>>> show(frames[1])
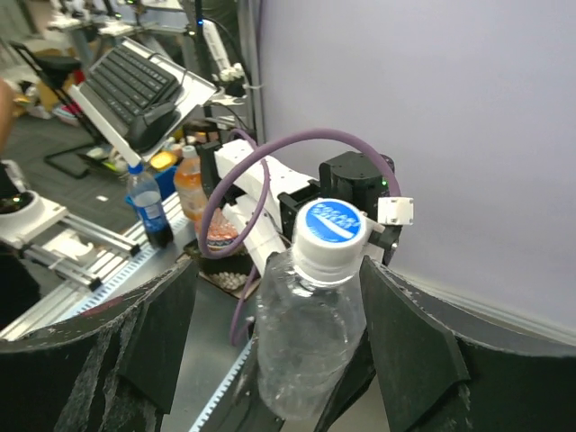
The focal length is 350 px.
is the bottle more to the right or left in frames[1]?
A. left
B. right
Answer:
A
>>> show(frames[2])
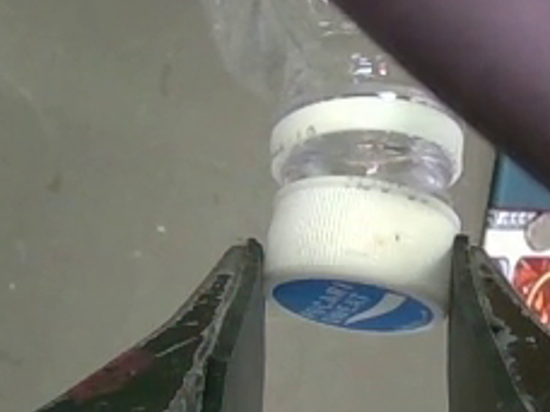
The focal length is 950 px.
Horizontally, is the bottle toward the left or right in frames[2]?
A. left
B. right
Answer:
B
